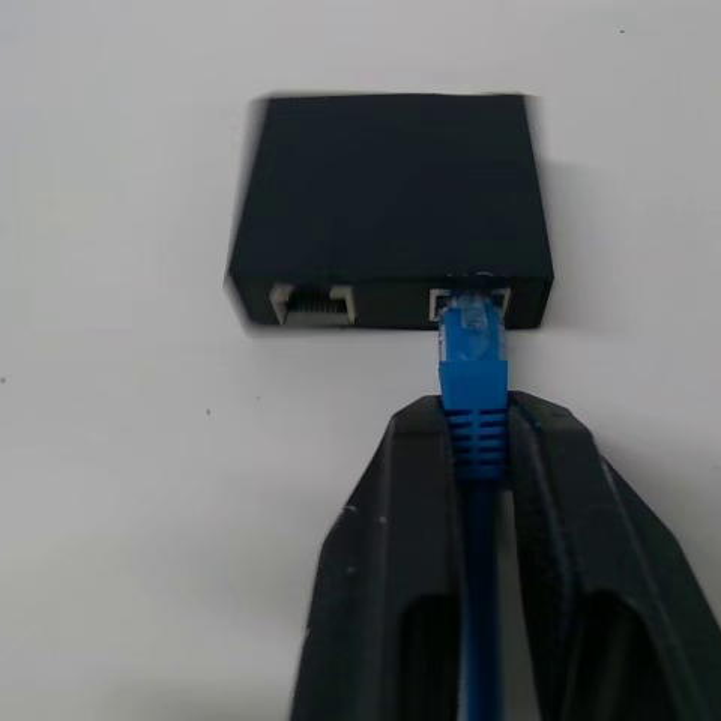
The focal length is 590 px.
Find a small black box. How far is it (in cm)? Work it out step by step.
Location: (388, 203)
Edge pixels: (241, 211), (543, 211)
Apparent size = 543 - 241 = 302 px
Actual size ≈ 5.1 cm
Distance = focal length × actual size / apparent size = 590 × 5.1 / 302 = 10.0 cm
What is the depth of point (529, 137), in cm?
10.7
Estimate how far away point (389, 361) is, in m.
0.11
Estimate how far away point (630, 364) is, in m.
0.11
